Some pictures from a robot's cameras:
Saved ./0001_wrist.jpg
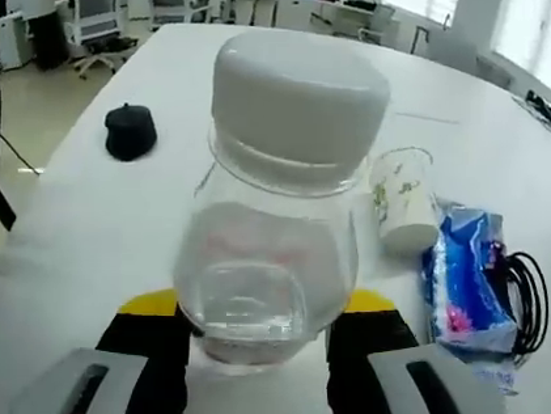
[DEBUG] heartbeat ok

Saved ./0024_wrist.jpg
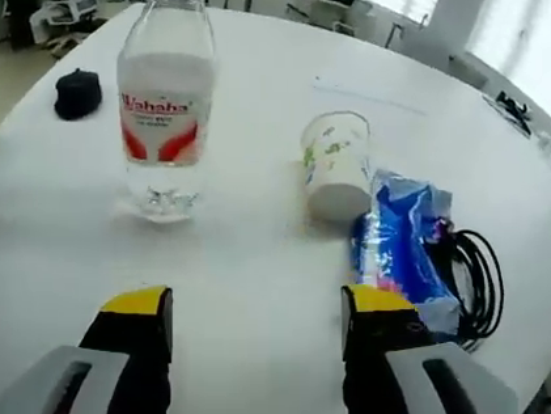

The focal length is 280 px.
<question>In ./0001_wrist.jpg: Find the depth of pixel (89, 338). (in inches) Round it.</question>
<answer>6 inches</answer>
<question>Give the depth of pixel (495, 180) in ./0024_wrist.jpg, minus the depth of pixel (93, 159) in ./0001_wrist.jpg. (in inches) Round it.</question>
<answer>6 inches</answer>
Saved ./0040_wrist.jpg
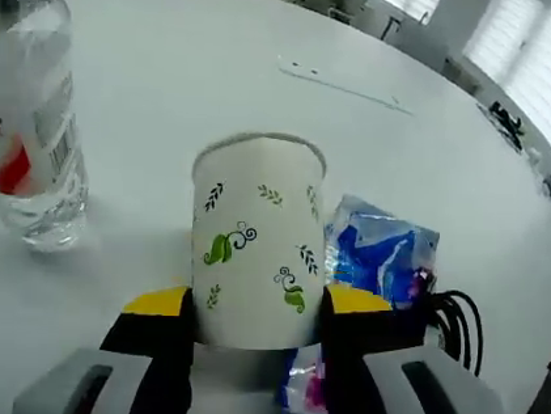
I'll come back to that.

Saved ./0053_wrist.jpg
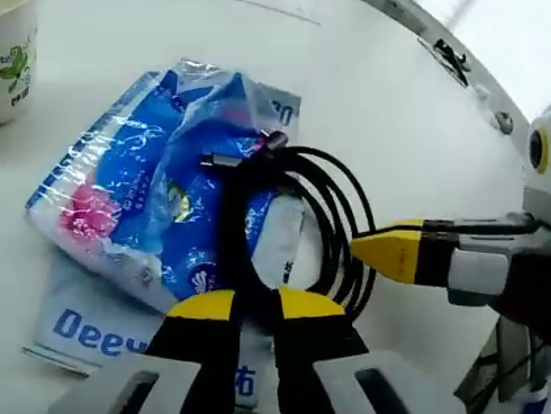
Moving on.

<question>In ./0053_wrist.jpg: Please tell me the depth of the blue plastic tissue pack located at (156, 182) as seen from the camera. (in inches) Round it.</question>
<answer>5 inches</answer>
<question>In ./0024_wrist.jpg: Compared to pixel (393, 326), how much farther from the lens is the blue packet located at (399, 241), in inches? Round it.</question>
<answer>5 inches</answer>
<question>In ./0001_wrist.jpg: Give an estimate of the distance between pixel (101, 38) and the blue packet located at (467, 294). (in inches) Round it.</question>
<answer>111 inches</answer>
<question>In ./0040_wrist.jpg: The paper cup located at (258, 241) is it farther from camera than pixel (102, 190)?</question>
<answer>nope</answer>
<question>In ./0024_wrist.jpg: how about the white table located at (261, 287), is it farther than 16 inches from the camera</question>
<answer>nope</answer>
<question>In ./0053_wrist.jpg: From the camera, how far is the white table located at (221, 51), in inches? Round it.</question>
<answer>10 inches</answer>
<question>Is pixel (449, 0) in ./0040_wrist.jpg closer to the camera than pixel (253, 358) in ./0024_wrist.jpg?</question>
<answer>nope</answer>
